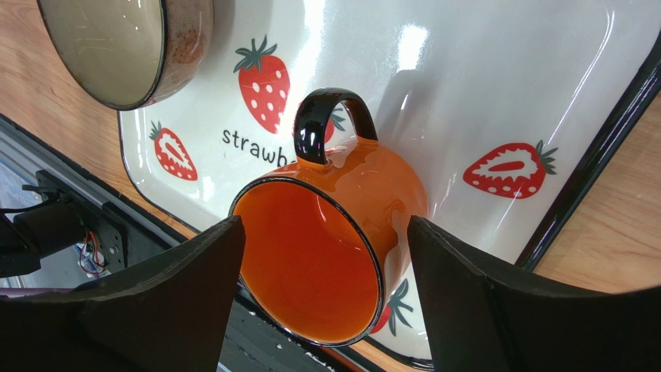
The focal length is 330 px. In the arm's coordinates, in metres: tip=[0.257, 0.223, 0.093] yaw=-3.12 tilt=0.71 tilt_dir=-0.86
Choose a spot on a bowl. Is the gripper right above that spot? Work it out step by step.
Bowl: at (131, 43)
Where the gripper would land: (384, 174)
Gap right in the picture: about -0.196 m
Gap up in the picture: about 0.084 m
Picture right, in the arm's axes = (cos(yaw), sin(yaw)) = (cos(-3.12), sin(-3.12)) = (-1.000, -0.022)
Picture up, in the arm's axes = (-sin(yaw), cos(yaw)) = (0.022, -1.000)
Move = gap right * picture right + gap up * picture up = -0.196 * (-1.000, -0.022) + 0.084 * (0.022, -1.000) = (0.198, -0.080) m
New position = tip + move = (0.257, 0.223) + (0.198, -0.080) = (0.455, 0.143) m
Distance to move = sqrt(0.198^2 + (-0.080)^2) = 0.214 m
Lined up (within 0.02 m)? 0.214 >= 0.02, so no
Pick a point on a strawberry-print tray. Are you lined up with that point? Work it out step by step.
Strawberry-print tray: at (503, 86)
Where the gripper would land: (384, 174)
Gap right in the picture: about 0.059 m
Gap up in the picture: about 0.056 m
Picture right, in the arm's axes = (cos(yaw), sin(yaw)) = (cos(-3.12), sin(-3.12)) = (-1.000, -0.022)
Picture up, in the arm's axes = (-sin(yaw), cos(yaw)) = (0.022, -1.000)
Move = gap right * picture right + gap up * picture up = 0.059 * (-1.000, -0.022) + 0.056 * (0.022, -1.000) = (-0.058, -0.057) m
New position = tip + move = (0.257, 0.223) + (-0.058, -0.057) = (0.199, 0.166) m
Distance to move = sqrt((-0.058)^2 + (-0.057)^2) = 0.081 m
Lined up (within 0.02 m)? 0.081 >= 0.02, so no
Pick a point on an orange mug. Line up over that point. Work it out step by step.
Orange mug: at (303, 261)
Where the gripper would land: (384, 174)
Gap right in the picture: about -0.032 m
Gap up in the picture: about -0.045 m
Picture right, in the arm's axes = (cos(yaw), sin(yaw)) = (cos(-3.12), sin(-3.12)) = (-1.000, -0.022)
Picture up, in the arm's axes = (-sin(yaw), cos(yaw)) = (0.022, -1.000)
Move = gap right * picture right + gap up * picture up = -0.032 * (-1.000, -0.022) + (-0.045) * (0.022, -1.000) = (0.031, 0.046) m
New position = tip + move = (0.257, 0.223) + (0.031, 0.046) = (0.288, 0.269) m
Distance to move = sqrt(0.031^2 + 0.046^2) = 0.055 m
Already lined up (within 0.02 m)? 0.055 >= 0.02, so no
